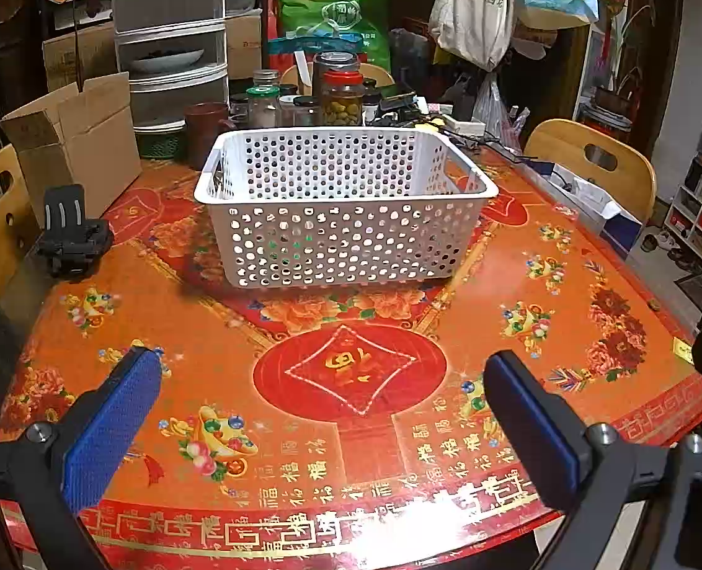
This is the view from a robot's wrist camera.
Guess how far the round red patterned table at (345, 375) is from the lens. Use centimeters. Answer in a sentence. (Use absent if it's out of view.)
It's about 34.4 cm away.

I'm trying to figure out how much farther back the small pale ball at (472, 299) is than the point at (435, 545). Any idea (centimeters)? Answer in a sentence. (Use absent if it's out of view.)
absent

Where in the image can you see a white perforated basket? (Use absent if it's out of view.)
(345, 208)

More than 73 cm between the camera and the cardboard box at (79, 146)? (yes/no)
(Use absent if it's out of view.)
No.

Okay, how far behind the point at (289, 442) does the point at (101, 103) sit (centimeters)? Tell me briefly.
15.4 cm behind.

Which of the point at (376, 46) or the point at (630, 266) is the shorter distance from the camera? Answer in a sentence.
Pretty sure it's the point at (630, 266).

